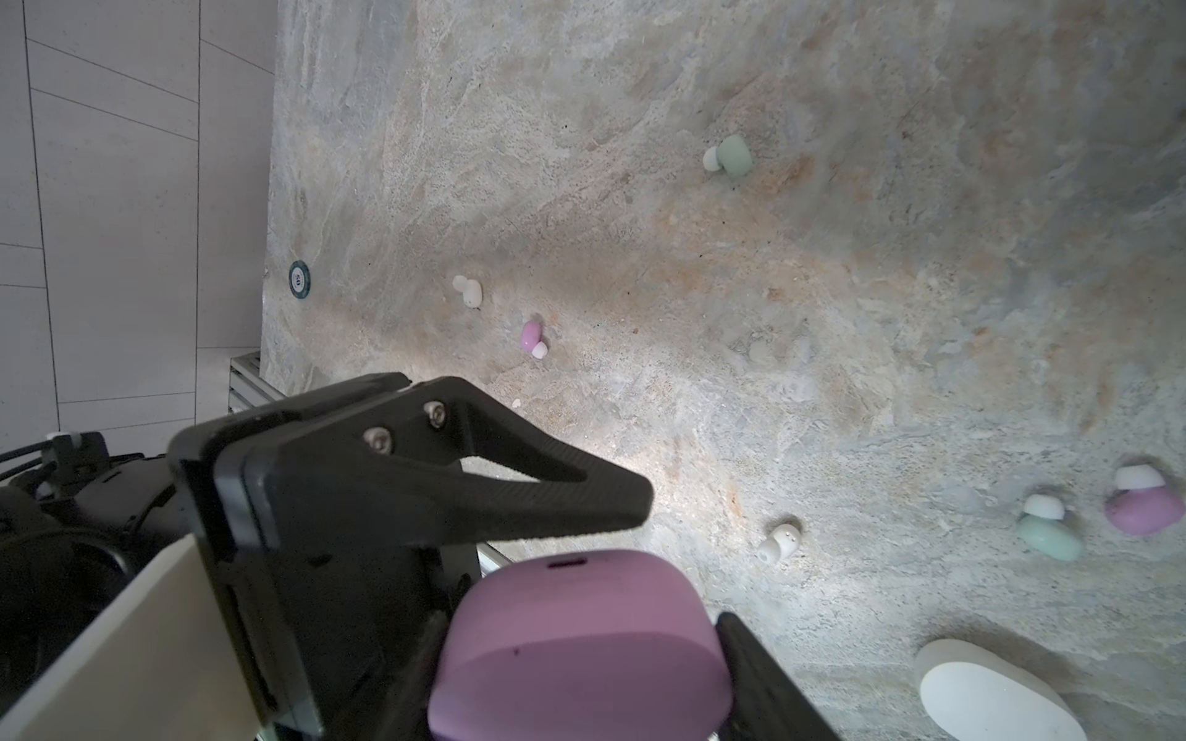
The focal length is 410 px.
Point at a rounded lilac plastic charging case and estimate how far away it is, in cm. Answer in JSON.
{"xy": [578, 641], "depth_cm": 7.5}
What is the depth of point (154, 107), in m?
0.450
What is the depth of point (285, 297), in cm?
50.7
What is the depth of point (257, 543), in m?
0.088
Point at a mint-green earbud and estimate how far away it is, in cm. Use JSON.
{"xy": [1049, 533], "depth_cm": 18.6}
